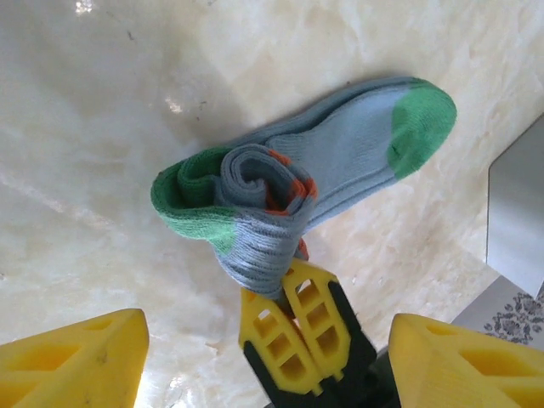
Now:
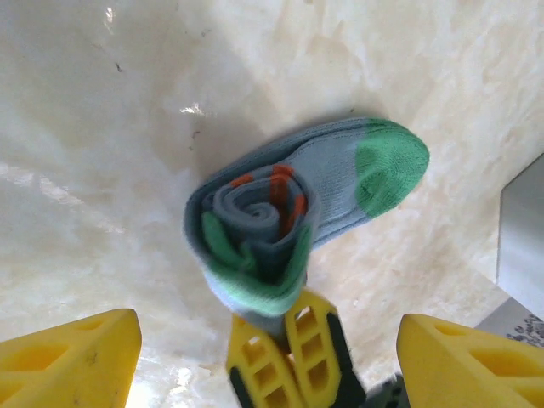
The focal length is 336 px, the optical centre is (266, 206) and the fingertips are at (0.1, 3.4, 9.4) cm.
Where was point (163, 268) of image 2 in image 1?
[172, 241]
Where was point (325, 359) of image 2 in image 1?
[332, 325]
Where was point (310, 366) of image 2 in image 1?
[319, 333]
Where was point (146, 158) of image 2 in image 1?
[156, 128]
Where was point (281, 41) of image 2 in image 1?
[282, 11]
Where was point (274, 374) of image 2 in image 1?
[288, 343]
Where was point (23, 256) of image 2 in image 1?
[38, 227]
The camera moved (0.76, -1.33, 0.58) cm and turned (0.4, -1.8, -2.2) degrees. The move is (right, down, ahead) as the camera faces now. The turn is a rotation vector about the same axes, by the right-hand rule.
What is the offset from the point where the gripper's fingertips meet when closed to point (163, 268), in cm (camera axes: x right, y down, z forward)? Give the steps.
In image 1: (172, 241)
Lens distortion: small
With the camera's turn undone = (172, 241) rotated by (-0.4, 1.8, 2.2) degrees = (182, 240)
Disparity in y = 240 - 268 = -28 px
Pixels from centre = 240 - 206 = 34 px
Depth = (focal length · move down - pixels from centre · move ahead) / disparity = (336 · (-1.33) - 34 · 0.58) / (-28) = (-446.88 - 19.72) / (-28) = -466.6 / (-28) = 16.7 cm
Right of the camera = (x - centre x) · depth / focal length = (163 - 266) · 16.7 / 336 = -5.1 cm
Down from the camera = (y - centre y) · depth / focal length = (268 - 206) · 16.7 / 336 = 3.1 cm
From the fingertips = (right, down, depth) - fingertips = (-5.1, 3.1, 16.7) - (0.1, 3.4, 9.4) = (-5.2, -0.3, 7.3) cm
Between the fingers? no
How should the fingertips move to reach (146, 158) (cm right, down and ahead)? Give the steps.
In image 1: (156, 128)
Lens distortion: small
With the camera's turn undone = (156, 128) rotated by (-0.4, 1.8, 2.2) degrees = (171, 127)
Disparity in y = 127 - 158 = -31 px
Pixels from centre = 127 - 206 = -79 px
Depth = (focal length · move down - pixels from centre · move ahead) / disparity = (336 · (-1.33) - (-79) · 0.58) / (-31) = (-446.88 - (-45.82)) / (-31) = -401.06 / (-31) = 12.9 cm
Right of the camera = (x - centre x) · depth / focal length = (146 - 266) · 12.9 / 336 = -4.6 cm
Down from the camera = (y - centre y) · depth / focal length = (158 - 206) · 12.9 / 336 = -1.8 cm
From the fingertips = (right, down, depth) - fingertips = (-4.6, -1.8, 12.9) - (0.1, 3.4, 9.4) = (-4.7, -5.2, 3.5) cm
Between the fingers? no
